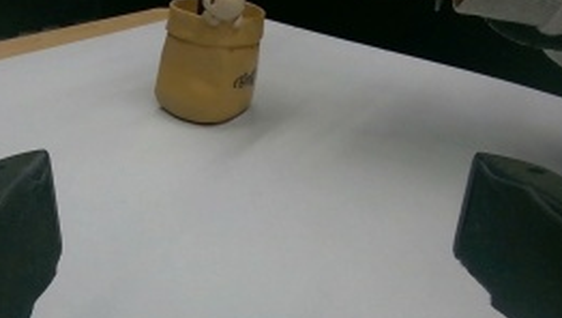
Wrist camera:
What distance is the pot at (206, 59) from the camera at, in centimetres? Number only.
33.5
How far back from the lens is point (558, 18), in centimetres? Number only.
33.5
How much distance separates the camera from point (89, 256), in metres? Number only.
0.217
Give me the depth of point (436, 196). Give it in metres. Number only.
0.325
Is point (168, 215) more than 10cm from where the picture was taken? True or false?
True
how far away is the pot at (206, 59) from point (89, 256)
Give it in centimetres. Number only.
17.2
